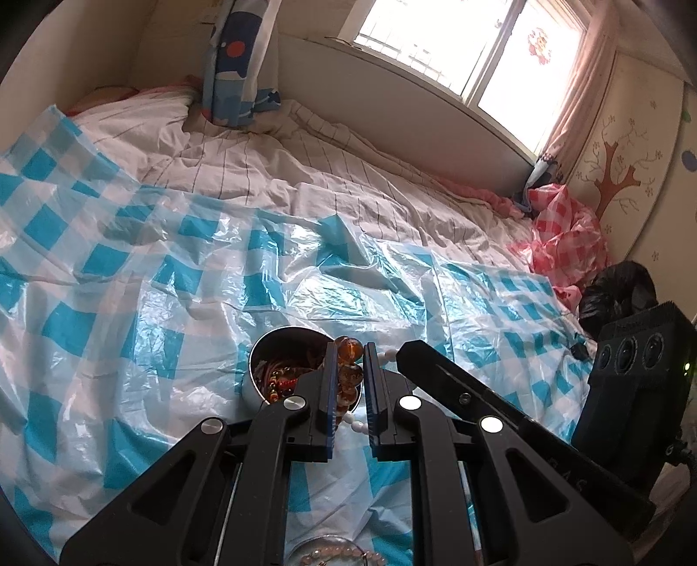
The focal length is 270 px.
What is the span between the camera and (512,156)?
1077 mm

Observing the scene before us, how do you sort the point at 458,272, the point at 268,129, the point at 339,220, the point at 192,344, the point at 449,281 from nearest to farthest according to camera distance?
the point at 192,344 → the point at 339,220 → the point at 449,281 → the point at 458,272 → the point at 268,129

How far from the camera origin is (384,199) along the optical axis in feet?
2.202

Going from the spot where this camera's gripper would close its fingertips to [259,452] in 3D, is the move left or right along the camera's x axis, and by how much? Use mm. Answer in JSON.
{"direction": "left", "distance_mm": 22}

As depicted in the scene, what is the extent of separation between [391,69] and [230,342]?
3.451ft

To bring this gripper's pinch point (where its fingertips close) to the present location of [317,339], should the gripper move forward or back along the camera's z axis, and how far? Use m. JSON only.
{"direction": "forward", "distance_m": 0.122}

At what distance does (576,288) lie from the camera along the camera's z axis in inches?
29.26

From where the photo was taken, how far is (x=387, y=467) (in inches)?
7.97

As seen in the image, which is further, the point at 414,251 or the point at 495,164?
the point at 495,164

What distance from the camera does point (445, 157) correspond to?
3.372ft

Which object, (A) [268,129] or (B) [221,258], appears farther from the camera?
(A) [268,129]

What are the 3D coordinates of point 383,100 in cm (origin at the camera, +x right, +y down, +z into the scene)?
(14.0, -69.2, 84.2)

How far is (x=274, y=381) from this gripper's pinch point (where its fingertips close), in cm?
11.0

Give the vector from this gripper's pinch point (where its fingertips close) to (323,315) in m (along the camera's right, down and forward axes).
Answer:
(-0.028, 0.005, 0.198)

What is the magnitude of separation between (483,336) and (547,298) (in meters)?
0.476

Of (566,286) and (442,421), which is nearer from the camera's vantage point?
(442,421)

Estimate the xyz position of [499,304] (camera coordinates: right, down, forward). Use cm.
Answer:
(36.2, 5.0, 56.3)

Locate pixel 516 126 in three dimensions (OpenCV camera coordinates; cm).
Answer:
(94.0, -86.3, 107.0)

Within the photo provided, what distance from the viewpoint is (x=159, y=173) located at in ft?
1.300

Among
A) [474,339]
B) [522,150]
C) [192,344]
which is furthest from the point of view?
[522,150]

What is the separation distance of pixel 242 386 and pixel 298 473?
0.088 metres

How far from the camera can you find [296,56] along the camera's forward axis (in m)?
0.675

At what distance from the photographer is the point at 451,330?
39.7cm

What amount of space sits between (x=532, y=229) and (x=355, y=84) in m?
0.988

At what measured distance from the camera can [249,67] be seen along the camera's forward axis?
54.5cm

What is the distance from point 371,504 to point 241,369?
16.8 cm

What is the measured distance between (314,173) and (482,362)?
559 millimetres
